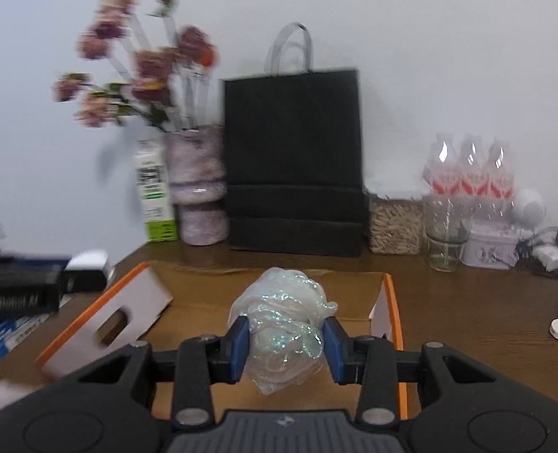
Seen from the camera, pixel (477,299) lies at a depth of 39.0 centimetres.
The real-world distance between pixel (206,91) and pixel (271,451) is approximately 70.2 centimetres.
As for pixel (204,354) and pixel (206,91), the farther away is pixel (206,91).
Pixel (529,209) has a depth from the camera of 47.3 centimetres.
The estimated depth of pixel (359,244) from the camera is 54.4 centimetres.
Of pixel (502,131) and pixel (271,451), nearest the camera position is pixel (271,451).
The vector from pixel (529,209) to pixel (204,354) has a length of 64.4 centimetres.
